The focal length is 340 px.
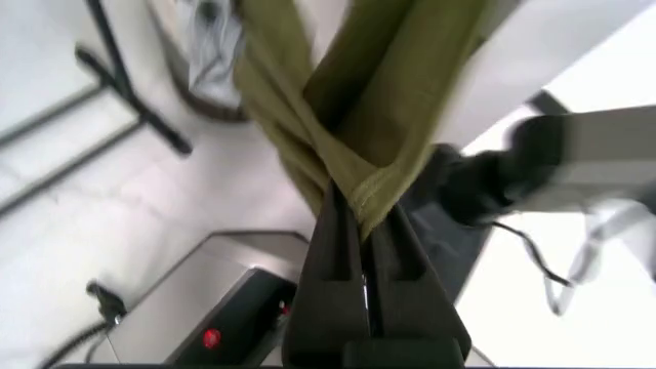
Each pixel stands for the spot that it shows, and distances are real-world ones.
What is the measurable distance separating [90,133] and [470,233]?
2.937ft

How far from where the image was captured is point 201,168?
872 mm

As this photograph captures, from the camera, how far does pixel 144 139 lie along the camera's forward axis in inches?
33.72

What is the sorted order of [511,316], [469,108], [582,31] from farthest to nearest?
[511,316], [469,108], [582,31]

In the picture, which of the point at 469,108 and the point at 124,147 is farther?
the point at 124,147

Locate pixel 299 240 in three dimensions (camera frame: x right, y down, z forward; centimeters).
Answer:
(-5.3, 10.2, 63.4)

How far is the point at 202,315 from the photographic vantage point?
519 millimetres

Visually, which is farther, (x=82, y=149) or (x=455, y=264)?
(x=82, y=149)

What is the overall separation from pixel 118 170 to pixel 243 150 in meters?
0.31

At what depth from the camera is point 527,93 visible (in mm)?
582

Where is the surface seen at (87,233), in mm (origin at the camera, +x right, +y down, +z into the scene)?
(-542, 105, 740)

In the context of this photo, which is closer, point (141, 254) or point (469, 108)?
point (469, 108)

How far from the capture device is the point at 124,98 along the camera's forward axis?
83.5cm

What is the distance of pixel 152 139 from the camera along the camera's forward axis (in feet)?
2.83

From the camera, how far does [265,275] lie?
574mm

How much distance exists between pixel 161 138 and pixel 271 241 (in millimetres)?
485

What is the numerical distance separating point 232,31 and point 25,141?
0.66 m

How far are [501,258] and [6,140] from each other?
1.34 metres

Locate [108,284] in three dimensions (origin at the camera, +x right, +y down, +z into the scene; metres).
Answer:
(-0.480, 0.213, 0.716)

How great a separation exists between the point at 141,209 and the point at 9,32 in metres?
0.60

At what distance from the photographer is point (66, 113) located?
2.693ft

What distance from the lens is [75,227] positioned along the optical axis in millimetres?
738

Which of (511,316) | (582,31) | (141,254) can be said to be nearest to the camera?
(582,31)
